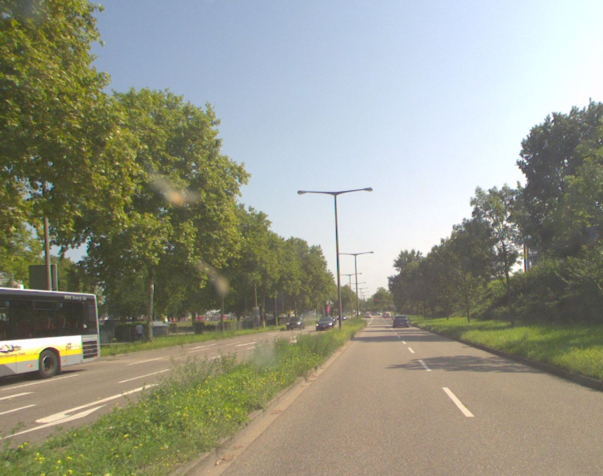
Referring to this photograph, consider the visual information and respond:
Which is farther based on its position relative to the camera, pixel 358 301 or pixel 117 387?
pixel 358 301

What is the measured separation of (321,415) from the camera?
718cm

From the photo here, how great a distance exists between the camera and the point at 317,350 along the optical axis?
14118 millimetres

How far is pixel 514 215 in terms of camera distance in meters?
28.0

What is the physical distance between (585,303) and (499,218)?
7.71 meters

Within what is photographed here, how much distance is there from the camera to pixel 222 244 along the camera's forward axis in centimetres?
3142

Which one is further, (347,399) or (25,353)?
(25,353)

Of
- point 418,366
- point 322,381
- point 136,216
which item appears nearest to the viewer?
point 322,381

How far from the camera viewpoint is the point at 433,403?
7629mm

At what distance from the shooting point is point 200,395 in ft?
22.6

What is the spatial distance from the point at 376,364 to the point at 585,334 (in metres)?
9.80

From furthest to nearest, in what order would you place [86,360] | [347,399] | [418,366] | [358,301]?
[358,301] > [86,360] > [418,366] > [347,399]

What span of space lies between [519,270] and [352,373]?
38.4 meters

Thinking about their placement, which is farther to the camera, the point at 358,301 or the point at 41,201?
the point at 358,301

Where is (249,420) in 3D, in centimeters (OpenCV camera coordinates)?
(-65, 236, 621)

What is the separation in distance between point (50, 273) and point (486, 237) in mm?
22550

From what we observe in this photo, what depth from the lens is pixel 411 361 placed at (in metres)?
14.8

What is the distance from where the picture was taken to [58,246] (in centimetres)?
2989

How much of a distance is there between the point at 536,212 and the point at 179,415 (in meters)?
32.5

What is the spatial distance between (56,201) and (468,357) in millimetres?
14347

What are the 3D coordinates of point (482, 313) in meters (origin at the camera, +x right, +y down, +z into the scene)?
(18.95, 7.62, 46.90)

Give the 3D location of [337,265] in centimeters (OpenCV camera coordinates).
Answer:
(274, 190, 3360)

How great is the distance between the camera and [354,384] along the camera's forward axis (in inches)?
402
